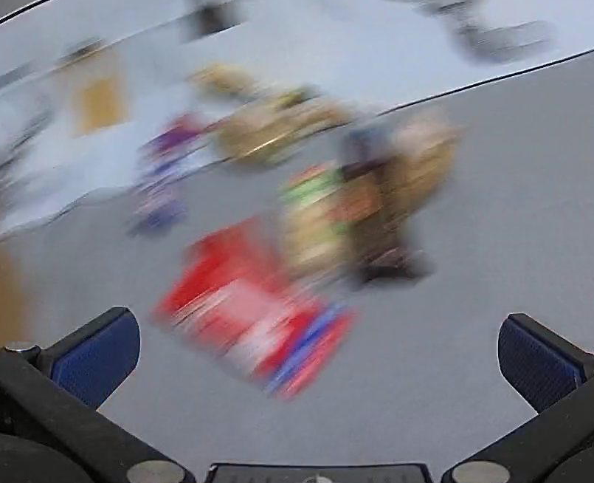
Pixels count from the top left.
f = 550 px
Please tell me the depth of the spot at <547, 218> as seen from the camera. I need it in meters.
0.427
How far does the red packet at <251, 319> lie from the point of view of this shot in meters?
0.400
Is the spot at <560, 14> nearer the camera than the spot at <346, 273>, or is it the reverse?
spot at <346, 273>
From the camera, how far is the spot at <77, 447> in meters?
0.065
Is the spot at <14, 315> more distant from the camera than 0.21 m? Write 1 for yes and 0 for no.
1
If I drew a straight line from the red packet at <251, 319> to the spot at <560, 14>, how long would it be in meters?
0.579
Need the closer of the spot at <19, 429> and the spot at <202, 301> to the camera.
spot at <19, 429>
